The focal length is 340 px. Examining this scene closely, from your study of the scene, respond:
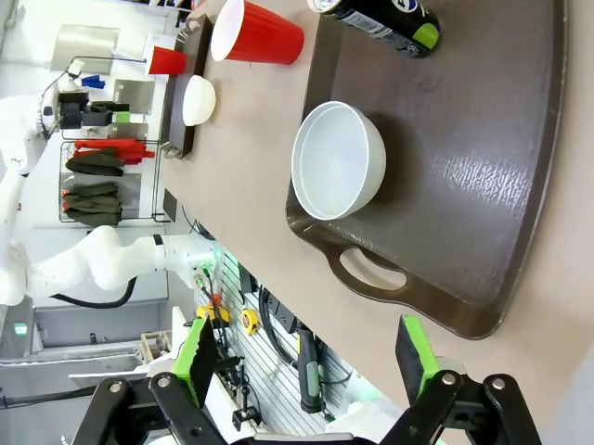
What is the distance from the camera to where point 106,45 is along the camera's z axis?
292.5 centimetres

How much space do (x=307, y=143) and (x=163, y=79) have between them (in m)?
3.967

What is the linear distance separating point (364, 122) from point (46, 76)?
13.026 ft

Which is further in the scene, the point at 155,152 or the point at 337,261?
the point at 155,152

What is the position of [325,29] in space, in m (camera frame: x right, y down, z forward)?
(0.033, -0.240, 0.352)

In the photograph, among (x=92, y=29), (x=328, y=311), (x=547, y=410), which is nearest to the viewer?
(x=547, y=410)

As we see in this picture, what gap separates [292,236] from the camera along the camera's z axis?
18.01 inches

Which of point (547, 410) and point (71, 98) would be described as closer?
point (547, 410)

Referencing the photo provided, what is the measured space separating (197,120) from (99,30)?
3.527 meters

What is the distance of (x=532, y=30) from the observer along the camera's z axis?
0.598 ft

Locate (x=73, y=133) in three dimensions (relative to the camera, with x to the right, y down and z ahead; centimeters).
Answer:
(-255.6, -109.3, 313.6)

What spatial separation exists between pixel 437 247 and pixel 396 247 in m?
0.046

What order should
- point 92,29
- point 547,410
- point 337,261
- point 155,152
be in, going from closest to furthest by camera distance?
point 547,410, point 337,261, point 92,29, point 155,152

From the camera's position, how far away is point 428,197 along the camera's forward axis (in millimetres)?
282

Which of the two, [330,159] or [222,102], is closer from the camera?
[330,159]

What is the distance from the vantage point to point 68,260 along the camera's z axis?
78.7 cm

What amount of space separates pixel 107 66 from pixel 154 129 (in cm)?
99.8

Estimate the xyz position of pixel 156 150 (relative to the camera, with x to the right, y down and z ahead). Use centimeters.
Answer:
(-172.8, -96.6, 379.2)

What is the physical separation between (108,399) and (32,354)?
4.473 metres

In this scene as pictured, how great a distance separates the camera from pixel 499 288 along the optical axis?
227 mm

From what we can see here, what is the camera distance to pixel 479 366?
0.788ft

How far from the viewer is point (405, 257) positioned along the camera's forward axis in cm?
30.6

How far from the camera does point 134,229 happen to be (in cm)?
401.6
